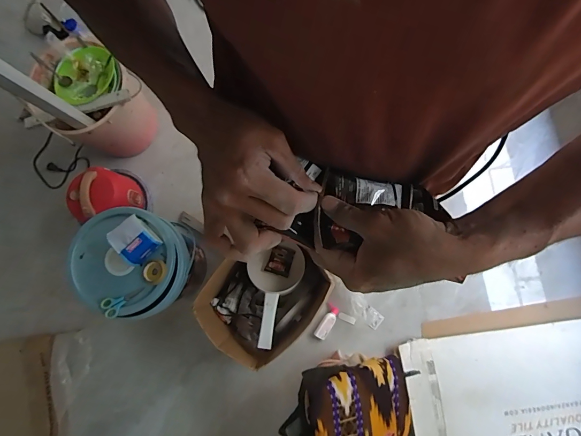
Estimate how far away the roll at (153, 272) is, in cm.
96.5
